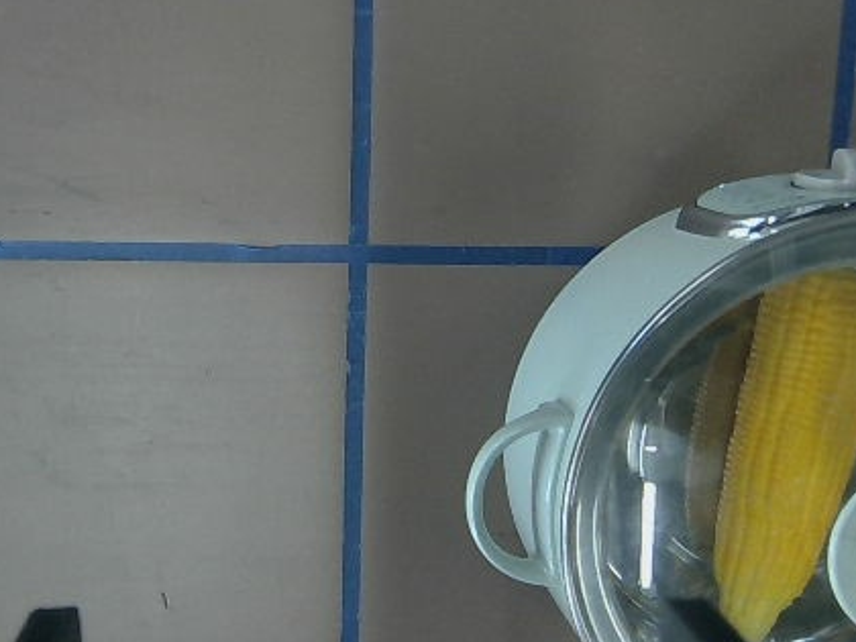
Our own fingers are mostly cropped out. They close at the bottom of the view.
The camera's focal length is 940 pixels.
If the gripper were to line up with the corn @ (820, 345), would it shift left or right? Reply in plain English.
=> In the photo, the corn @ (820, 345) is found to the right of the gripper.
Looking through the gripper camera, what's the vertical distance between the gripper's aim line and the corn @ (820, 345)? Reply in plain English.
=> The vertical component of the corn @ (820, 345)'s offset from the gripper axis, in the wrist image, is 0.008m up.
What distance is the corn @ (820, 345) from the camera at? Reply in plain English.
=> From the lens, the corn @ (820, 345) is about 0.395m away.
